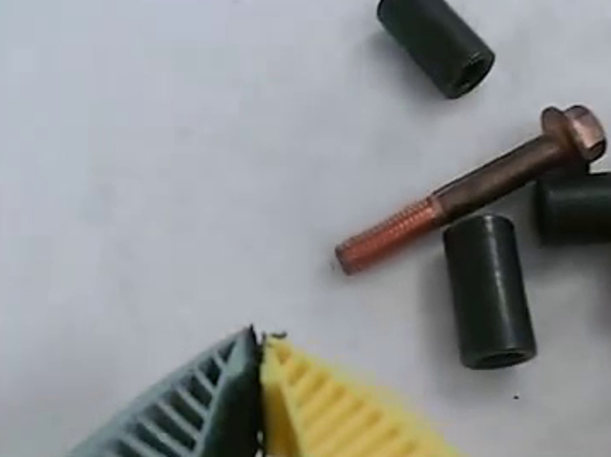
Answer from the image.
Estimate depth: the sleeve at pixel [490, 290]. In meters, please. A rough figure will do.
From where the picture was taken, the sleeve at pixel [490, 290] is about 0.18 meters away.
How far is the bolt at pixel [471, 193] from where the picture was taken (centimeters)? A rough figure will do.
The bolt at pixel [471, 193] sits 20 centimeters from the camera.
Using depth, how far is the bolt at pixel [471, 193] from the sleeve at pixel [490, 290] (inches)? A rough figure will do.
The bolt at pixel [471, 193] and the sleeve at pixel [490, 290] are 1 inch apart.
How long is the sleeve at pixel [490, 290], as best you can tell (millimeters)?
Measured along its longest side, the sleeve at pixel [490, 290] is about 38 millimeters.
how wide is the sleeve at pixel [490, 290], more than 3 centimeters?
No.
